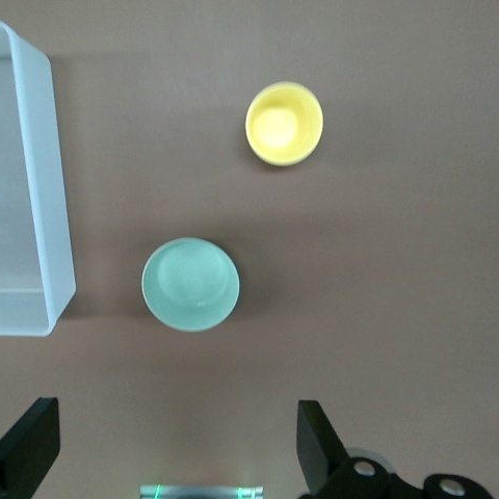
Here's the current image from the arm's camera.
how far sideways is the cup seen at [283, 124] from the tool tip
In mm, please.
103 mm to the right
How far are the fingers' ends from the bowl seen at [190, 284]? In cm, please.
approximately 37.7 cm
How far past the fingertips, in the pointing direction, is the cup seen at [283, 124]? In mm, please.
approximately 337 mm
